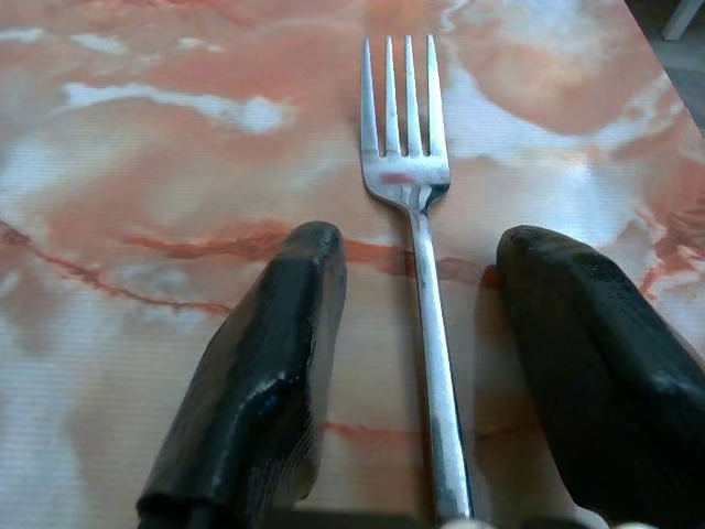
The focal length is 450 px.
**Question:** What's the 3D distance pixel (351,418) to pixel (44,51)?
**Answer:** About 166 millimeters.

**Question:** What's the 3D distance pixel (105,316) to pixel (551,77)?
**Answer:** About 146 millimeters.

**Question:** What's the 3D distance pixel (457,355) to pixel (55,261)?
**Answer:** About 96 millimeters.

**Question:** How far away from the viewer does pixel (55,261) sit?
**Answer:** About 104 millimeters.

**Question:** What's the depth to pixel (351,418)?
**Answer:** About 82 millimeters.

**Question:** Estimate depth: pixel (105,316).
**Answer:** About 96 millimeters.

**Question:** Which of pixel (44,51) or pixel (457,355) is the shorter distance from the camera?
**Answer:** Pixel (457,355).

